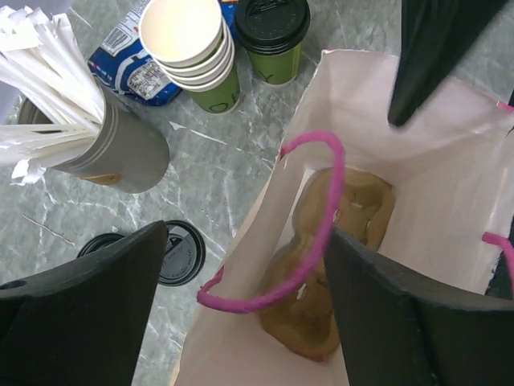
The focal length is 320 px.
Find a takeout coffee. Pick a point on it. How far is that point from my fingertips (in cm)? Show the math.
Where the fingertips would meet: at (243, 232), depth: about 14.9 cm
Takeout coffee: at (272, 36), depth: about 34.8 cm
Forward = object depth - fingertip depth = 34.8 - 14.9 = 19.9 cm
Right of the fingertips: about 2.5 cm
Down from the fingertips: about -19.4 cm
Total distance = sqrt(forward^2 + right^2 + down^2) = sqrt(19.9^2 + 2.5^2 + (-19.4)^2) = 27.9 cm
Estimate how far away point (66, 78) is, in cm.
31.2
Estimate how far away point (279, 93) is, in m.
0.46
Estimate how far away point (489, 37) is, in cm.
43.3
